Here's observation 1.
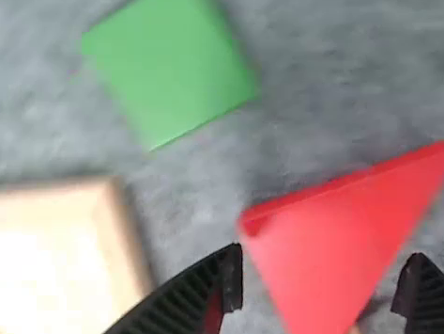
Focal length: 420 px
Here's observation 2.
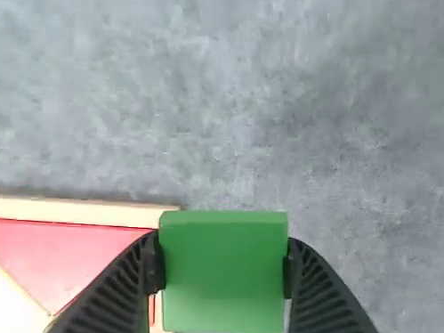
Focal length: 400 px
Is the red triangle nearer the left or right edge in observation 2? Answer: Left
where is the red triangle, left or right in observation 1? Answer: Right
